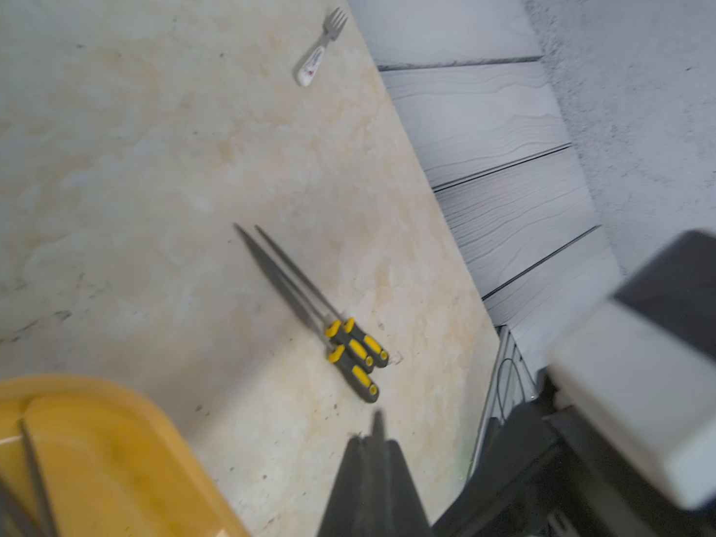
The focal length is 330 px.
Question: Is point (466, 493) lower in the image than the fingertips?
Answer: Yes

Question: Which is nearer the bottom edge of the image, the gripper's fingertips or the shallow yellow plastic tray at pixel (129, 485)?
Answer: The shallow yellow plastic tray at pixel (129, 485)

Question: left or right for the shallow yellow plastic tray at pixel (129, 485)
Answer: Left

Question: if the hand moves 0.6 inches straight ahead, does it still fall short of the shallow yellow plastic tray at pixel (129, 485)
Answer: Yes

